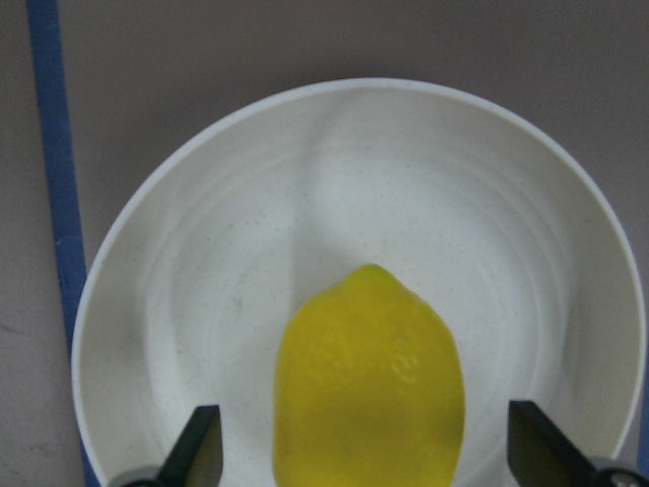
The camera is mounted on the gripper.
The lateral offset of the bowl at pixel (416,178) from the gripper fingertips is 2 centimetres to the right.
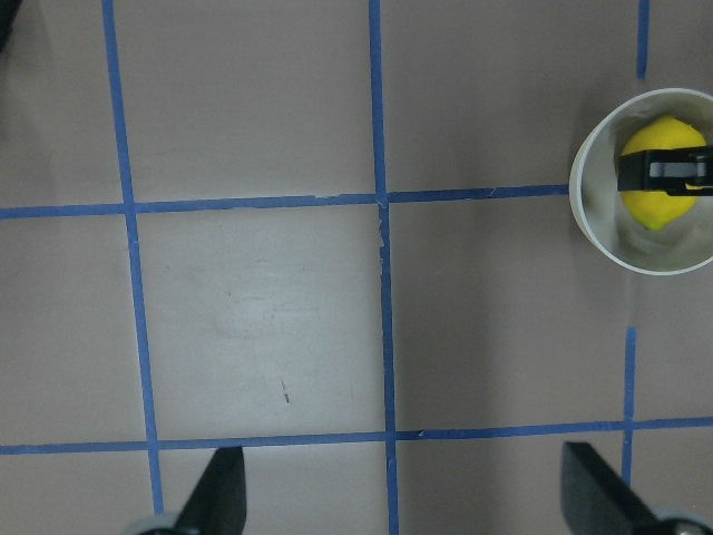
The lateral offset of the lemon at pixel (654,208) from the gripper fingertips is 23 centimetres to the right.
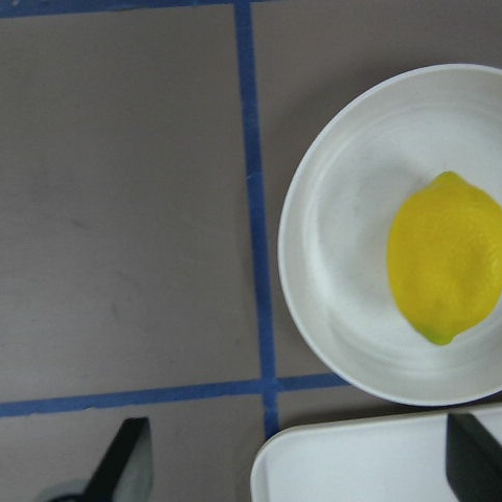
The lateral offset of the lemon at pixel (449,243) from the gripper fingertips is 8 centimetres to the right.
